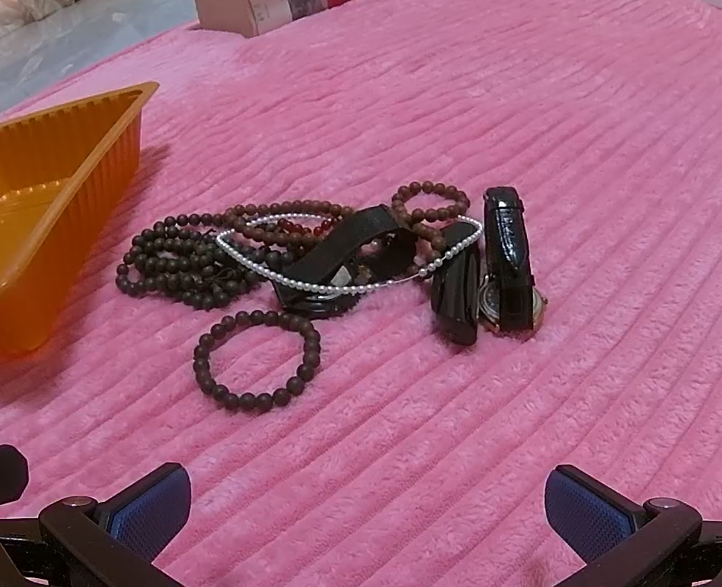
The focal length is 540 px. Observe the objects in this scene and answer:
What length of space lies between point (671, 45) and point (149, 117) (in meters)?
0.564

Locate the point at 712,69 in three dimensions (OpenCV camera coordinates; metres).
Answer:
(0.364, -0.244, 0.455)

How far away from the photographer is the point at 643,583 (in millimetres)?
63

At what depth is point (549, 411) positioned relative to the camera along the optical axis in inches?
8.38

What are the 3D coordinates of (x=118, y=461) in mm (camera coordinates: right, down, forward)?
(-108, 72, 218)

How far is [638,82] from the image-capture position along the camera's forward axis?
43.1cm

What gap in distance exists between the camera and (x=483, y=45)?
516mm

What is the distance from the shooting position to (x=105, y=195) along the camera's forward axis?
33.7 cm

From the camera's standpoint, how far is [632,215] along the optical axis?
0.974 feet

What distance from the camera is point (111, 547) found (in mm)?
70

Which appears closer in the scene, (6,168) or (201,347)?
(201,347)

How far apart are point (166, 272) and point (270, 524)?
16.3 centimetres

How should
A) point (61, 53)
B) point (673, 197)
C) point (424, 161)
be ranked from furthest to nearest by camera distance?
point (61, 53), point (424, 161), point (673, 197)

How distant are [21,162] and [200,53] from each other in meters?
0.293

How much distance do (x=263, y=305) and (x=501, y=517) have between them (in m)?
0.159

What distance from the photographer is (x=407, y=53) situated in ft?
1.690

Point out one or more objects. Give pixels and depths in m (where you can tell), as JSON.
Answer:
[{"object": "loose bead bracelet", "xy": [257, 360]}, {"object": "pink bed cover", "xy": [626, 138], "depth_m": 0.359}]

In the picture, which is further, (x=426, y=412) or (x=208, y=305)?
(x=208, y=305)
